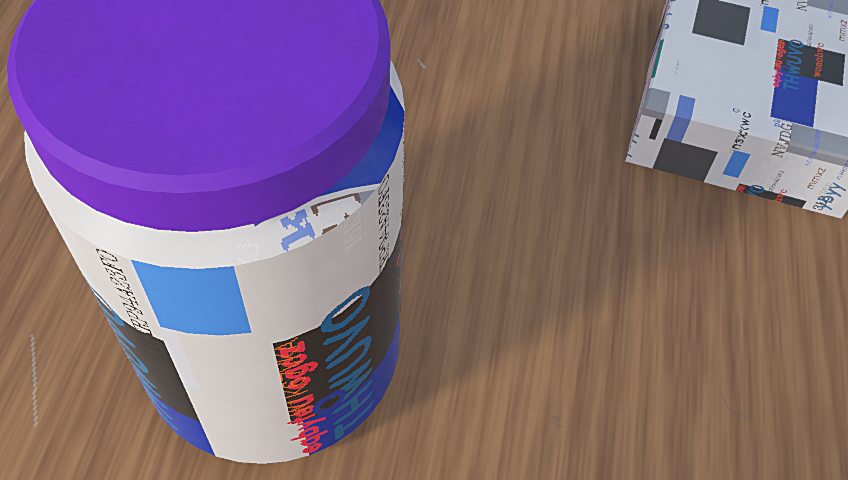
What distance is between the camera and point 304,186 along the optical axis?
15.2 centimetres

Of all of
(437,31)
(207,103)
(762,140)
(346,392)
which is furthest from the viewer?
(437,31)

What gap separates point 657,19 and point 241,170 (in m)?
0.244

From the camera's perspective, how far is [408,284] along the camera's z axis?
27.6 centimetres

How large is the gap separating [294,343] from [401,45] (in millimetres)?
174

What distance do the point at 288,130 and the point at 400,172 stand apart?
3.9cm

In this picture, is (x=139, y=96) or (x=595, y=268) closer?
(x=139, y=96)

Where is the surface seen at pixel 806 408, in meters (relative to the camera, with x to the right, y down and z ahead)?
(0.109, 0.048, 0.257)

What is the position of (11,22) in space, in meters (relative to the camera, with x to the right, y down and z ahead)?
(-0.151, -0.080, 0.332)

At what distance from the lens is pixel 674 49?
29.6cm

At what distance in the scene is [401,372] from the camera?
259 mm

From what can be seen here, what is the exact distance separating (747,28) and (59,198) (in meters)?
0.232

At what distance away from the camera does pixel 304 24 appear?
0.530 feet

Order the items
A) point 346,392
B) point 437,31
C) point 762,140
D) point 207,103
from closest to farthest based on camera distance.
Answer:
point 207,103
point 346,392
point 762,140
point 437,31

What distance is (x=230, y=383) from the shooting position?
0.641ft

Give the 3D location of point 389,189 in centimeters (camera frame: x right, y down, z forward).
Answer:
(-0.7, -1.0, 17.5)

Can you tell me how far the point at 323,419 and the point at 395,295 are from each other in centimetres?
3.7

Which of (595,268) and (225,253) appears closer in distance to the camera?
(225,253)

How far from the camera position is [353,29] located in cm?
16.1

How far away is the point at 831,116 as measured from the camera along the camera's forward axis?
0.282 m

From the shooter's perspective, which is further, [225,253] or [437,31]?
[437,31]

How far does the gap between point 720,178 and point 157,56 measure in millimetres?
201

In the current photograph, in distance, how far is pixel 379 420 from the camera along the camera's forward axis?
9.89 inches
